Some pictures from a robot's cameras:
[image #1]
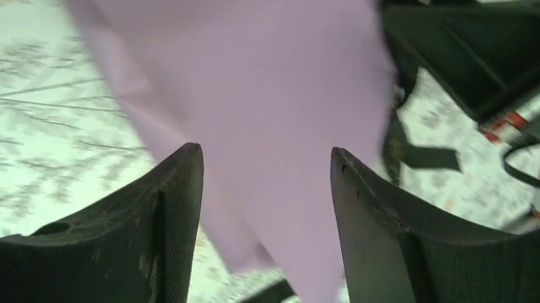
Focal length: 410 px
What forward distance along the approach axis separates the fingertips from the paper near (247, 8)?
11 centimetres.
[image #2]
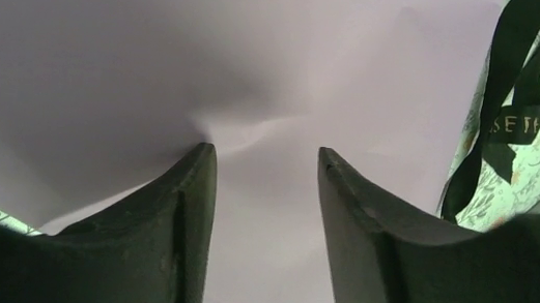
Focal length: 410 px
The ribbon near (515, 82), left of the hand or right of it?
Right.
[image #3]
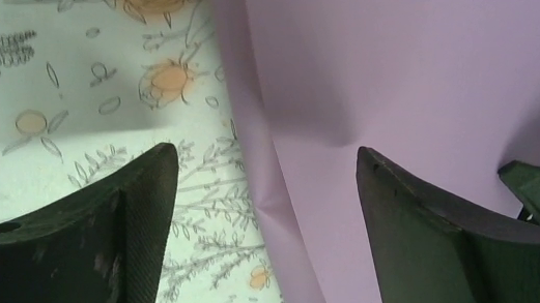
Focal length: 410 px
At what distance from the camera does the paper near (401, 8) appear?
18 centimetres.
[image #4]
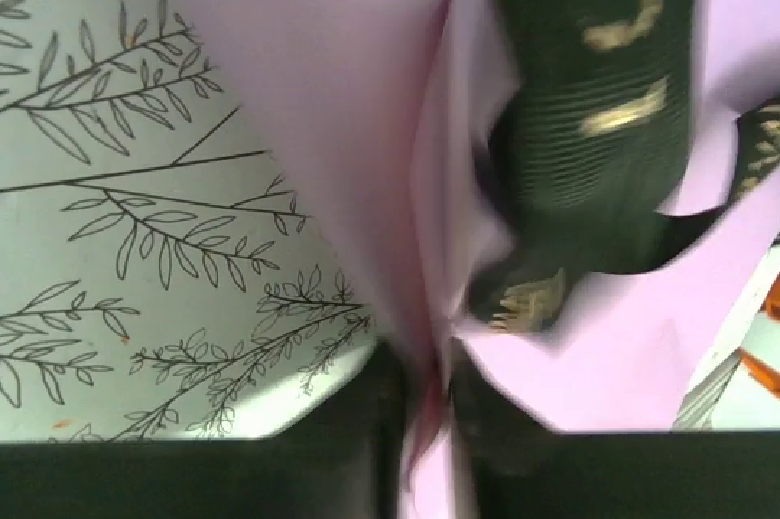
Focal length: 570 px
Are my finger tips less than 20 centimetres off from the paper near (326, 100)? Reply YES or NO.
YES.
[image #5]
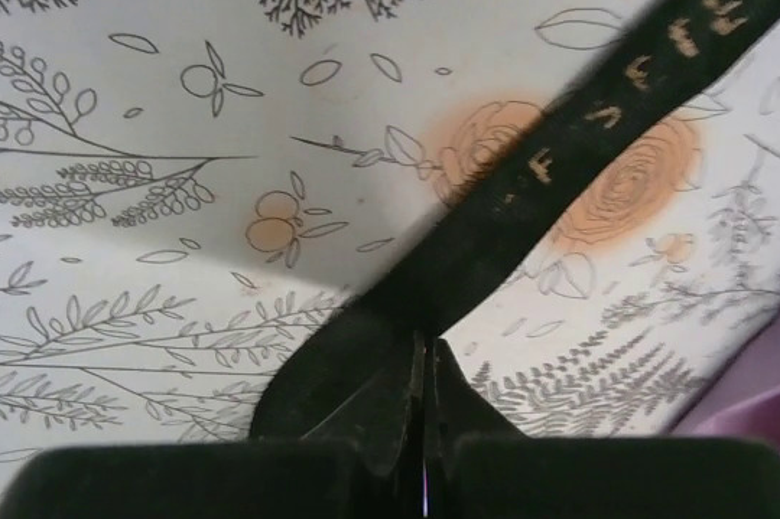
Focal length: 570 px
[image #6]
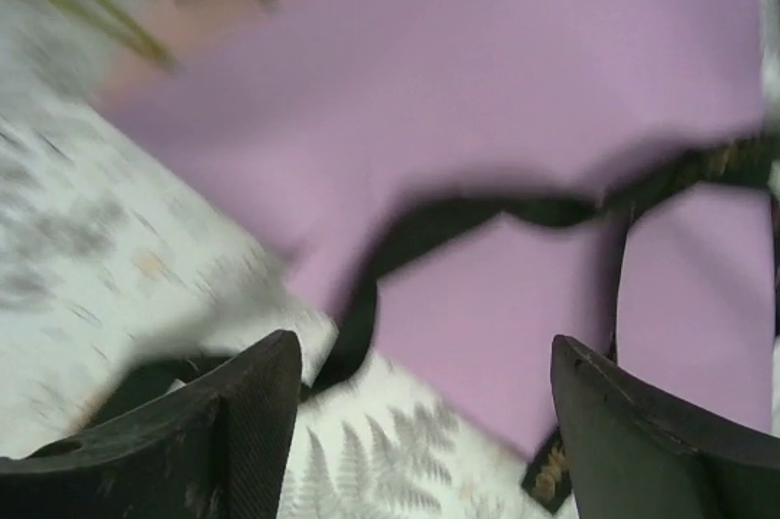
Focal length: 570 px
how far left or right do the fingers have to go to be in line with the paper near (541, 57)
Right: 5 centimetres.
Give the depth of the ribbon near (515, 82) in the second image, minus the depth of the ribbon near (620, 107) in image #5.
16 centimetres.
